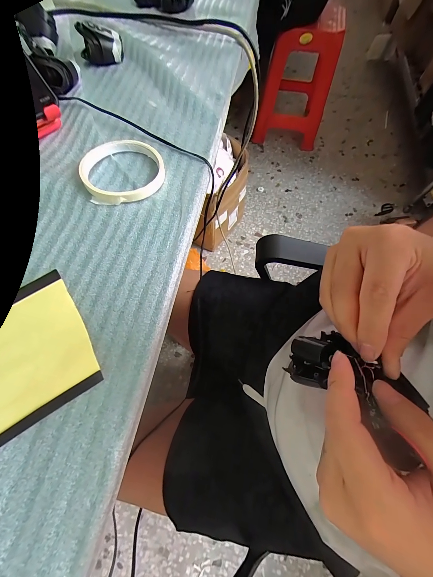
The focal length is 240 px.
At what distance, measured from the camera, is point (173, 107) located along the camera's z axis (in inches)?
12.37

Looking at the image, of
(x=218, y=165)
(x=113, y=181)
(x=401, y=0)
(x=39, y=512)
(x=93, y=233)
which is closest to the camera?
(x=39, y=512)

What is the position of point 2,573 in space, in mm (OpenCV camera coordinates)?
(-126, 168, 139)

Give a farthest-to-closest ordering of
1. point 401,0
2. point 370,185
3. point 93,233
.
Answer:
1. point 401,0
2. point 370,185
3. point 93,233

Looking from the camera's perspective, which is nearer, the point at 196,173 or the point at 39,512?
the point at 39,512

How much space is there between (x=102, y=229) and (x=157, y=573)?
98.9 centimetres

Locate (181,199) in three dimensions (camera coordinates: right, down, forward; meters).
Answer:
(-0.037, -0.095, 0.252)

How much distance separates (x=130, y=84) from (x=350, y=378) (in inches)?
17.63

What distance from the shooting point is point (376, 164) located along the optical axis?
1.321 m

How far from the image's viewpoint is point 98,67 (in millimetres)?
357

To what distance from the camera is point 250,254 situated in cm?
109.5

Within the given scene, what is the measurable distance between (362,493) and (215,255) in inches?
40.09

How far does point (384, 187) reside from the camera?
4.125 ft

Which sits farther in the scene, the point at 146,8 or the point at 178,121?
the point at 146,8

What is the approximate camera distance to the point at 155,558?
0.693m

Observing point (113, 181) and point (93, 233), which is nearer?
point (93, 233)

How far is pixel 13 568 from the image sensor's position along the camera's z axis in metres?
0.140

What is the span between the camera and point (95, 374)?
6.68 inches

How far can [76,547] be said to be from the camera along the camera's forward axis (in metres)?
0.144

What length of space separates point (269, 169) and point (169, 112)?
1165 mm

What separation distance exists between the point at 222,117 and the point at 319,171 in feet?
4.017

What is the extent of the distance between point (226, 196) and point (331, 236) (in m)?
0.612

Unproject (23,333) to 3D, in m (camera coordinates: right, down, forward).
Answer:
(-0.154, 0.036, 0.189)
